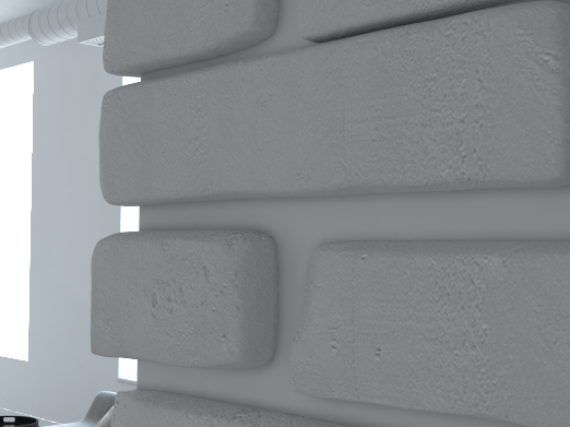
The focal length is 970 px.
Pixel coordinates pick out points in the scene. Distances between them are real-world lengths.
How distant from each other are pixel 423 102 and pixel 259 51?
0.37ft

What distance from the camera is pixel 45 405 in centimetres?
700

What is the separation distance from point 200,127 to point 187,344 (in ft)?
0.32

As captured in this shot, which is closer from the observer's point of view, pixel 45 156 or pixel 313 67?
pixel 313 67

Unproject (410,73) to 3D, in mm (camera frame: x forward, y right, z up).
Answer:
(359, 46, 51)

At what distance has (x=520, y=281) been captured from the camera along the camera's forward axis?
33 centimetres

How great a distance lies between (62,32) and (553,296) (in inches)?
226

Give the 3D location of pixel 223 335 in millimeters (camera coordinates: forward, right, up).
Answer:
(419, -27, -53)

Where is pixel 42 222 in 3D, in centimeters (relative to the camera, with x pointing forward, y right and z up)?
(711, -181, -7)

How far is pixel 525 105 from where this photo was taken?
0.33m

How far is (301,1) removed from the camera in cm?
40

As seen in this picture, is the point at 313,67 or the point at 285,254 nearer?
the point at 313,67

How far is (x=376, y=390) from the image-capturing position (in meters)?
0.38

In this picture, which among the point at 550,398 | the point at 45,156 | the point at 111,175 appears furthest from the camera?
the point at 45,156

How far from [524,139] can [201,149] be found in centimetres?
16

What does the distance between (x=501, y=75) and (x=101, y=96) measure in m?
6.47

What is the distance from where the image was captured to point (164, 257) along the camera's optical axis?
1.47 feet

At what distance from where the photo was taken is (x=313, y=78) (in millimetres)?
393

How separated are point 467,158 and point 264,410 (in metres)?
0.16

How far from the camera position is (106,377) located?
6.47 meters

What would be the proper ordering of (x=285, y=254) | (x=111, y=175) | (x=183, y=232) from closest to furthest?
(x=285, y=254), (x=183, y=232), (x=111, y=175)

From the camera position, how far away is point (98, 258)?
49cm
